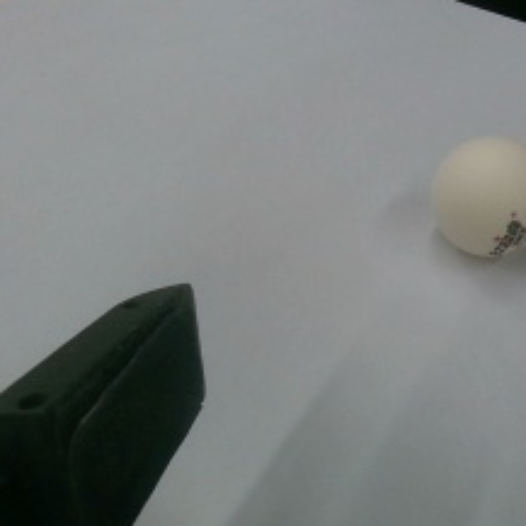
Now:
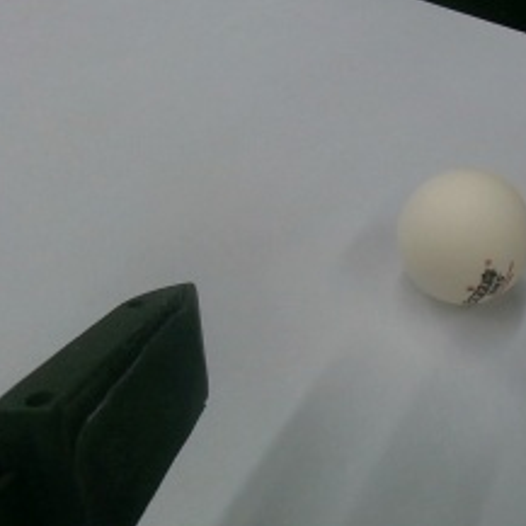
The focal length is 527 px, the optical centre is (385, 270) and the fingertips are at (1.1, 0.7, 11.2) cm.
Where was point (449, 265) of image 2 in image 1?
[478, 218]
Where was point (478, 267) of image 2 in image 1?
[504, 219]
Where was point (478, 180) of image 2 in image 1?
[506, 145]
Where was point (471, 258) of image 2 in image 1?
[498, 212]
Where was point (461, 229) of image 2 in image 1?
[490, 185]
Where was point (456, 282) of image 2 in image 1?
[484, 234]
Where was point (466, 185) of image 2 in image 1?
[495, 148]
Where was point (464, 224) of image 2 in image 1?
[492, 181]
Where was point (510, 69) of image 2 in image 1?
out of view
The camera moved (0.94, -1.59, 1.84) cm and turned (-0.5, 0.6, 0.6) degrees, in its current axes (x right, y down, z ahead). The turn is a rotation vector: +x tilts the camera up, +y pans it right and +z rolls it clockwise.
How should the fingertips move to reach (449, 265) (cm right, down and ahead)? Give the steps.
In image 1: (478, 218)
Lens distortion: small
With the camera's turn undone = (478, 218) rotated by (0.5, -0.6, -0.6) degrees = (472, 213)
Parallax in y = 213 - 265 = -52 px
Pixels from centre = 213 - 270 = -57 px
Depth = (focal length * move down - pixels from centre * move ahead) / parallax = (527 * (-1.59) - (-57) * 1.84) / (-52) = (-837.93 - (-104.88)) / (-52) = -733.05 / (-52) = 14.1 cm
Right of the camera = (x - centre x) * depth / focal length = (449 - 385) * 14.1 / 527 = 1.7 cm
Down from the camera = (y - centre y) * depth / focal length = (265 - 270) * 14.1 / 527 = -0.1 cm
Offset = (right, down, depth) - fingertips = (1.7, -0.1, 14.1) - (1.1, 0.7, 11.2) = (0.6, -0.8, 2.9) cm
Would the fingertips close on that exact spot? no
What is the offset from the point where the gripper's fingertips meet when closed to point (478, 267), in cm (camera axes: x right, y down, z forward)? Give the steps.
In image 1: (504, 219)
Lens distortion: small
With the camera's turn undone = (504, 219) rotated by (0.5, -0.6, -0.6) degrees = (498, 213)
Parallax in y = 213 - 267 = -54 px
Pixels from centre = 213 - 270 = -57 px
Depth = (focal length * move down - pixels from centre * move ahead) / parallax = (527 * (-1.59) - (-57) * 1.84) / (-54) = (-837.93 - (-104.88)) / (-54) = -733.05 / (-54) = 13.6 cm
Right of the camera = (x - centre x) * depth / focal length = (478 - 385) * 13.6 / 527 = 2.4 cm
Down from the camera = (y - centre y) * depth / focal length = (267 - 270) * 13.6 / 527 = -0.1 cm
Offset = (right, down, depth) - fingertips = (2.4, -0.1, 13.6) - (1.1, 0.7, 11.2) = (1.3, -0.8, 2.4) cm
Would the fingertips close on that exact spot? no
